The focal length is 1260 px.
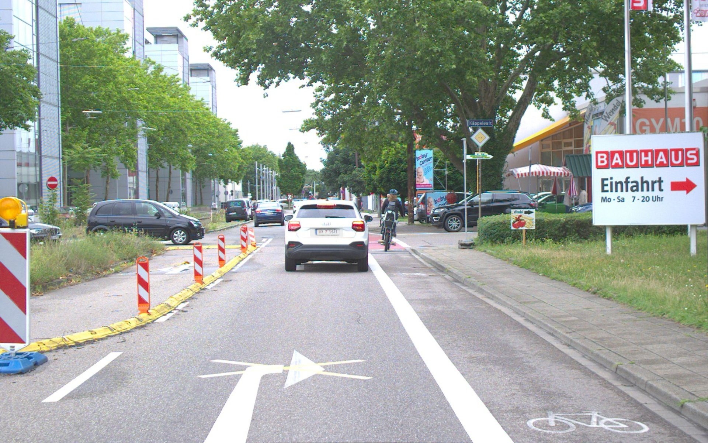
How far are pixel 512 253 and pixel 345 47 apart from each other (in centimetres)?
3271

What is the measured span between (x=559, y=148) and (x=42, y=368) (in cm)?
6651

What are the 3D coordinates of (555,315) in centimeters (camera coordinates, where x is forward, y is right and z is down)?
(1565, 253, 122)

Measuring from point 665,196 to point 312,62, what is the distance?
28554 millimetres

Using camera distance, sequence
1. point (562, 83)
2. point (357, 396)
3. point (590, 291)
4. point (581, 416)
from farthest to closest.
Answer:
point (562, 83)
point (590, 291)
point (357, 396)
point (581, 416)

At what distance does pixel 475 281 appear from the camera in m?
22.8

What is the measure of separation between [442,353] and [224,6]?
44615mm

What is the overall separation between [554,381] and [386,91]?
164 ft

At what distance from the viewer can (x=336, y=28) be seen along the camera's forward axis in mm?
54793

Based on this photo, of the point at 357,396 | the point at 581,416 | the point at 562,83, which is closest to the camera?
the point at 581,416

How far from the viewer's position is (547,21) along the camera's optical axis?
49163mm

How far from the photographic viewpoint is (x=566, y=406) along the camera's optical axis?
9466 mm

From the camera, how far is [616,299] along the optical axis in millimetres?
17162

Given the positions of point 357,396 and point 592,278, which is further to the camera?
point 592,278

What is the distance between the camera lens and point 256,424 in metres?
8.56

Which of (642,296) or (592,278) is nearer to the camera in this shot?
(642,296)

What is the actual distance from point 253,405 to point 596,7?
4168 centimetres

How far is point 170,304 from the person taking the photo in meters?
18.6

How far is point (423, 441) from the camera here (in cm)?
802

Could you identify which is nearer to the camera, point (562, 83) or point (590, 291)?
point (590, 291)

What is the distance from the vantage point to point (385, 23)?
162 ft

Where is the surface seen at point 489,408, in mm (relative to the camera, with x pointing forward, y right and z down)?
(9296, 1015, 1399)

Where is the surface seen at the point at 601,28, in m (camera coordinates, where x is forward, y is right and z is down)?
(50.57, 10.01, -7.48)
